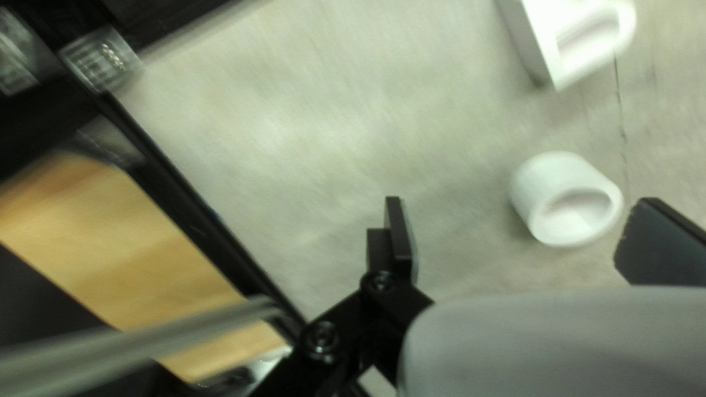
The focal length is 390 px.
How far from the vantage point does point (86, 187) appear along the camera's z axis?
0.286 meters

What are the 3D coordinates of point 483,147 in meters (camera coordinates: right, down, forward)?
(0.098, -0.039, 0.296)

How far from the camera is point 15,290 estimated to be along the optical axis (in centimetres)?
32.7

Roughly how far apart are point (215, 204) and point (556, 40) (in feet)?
0.833

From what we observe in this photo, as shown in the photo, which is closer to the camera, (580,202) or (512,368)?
(512,368)

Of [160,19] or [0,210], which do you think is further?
[0,210]

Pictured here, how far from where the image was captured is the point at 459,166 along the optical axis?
0.304 metres

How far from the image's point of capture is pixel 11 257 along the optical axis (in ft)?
1.025

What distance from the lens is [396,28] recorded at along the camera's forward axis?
24.6 cm

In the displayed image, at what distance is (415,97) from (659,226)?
0.171m

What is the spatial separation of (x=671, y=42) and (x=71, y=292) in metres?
0.501

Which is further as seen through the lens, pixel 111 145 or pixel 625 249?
pixel 111 145

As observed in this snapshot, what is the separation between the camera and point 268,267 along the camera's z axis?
34.2 cm

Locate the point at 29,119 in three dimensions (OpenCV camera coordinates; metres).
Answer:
(-0.157, -0.039, 0.190)

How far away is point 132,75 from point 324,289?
22.8 cm

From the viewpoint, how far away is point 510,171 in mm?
310

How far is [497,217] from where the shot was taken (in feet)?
1.097
